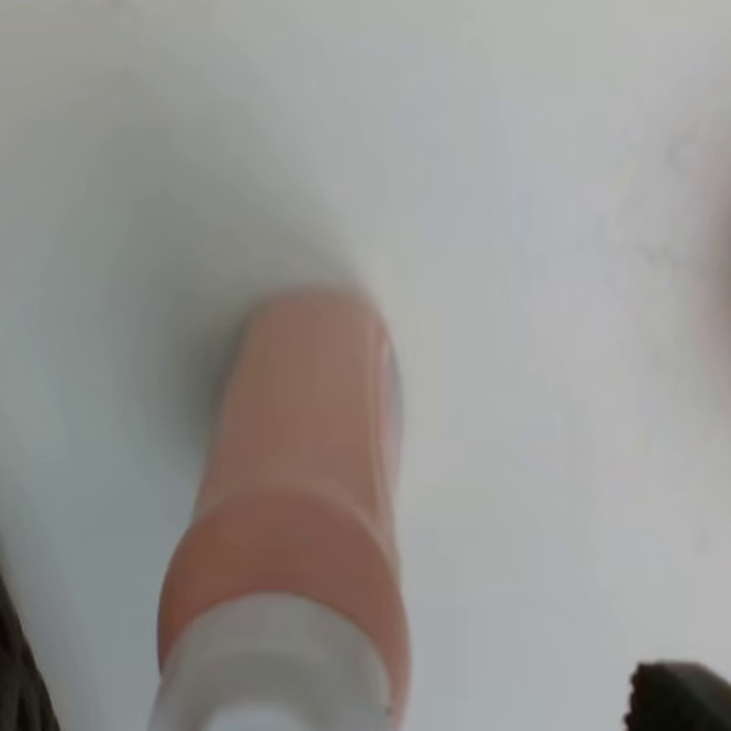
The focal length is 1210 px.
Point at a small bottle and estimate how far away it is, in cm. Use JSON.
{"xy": [283, 644], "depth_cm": 12.6}
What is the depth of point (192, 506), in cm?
23.4
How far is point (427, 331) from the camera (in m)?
0.214
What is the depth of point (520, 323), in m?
0.212
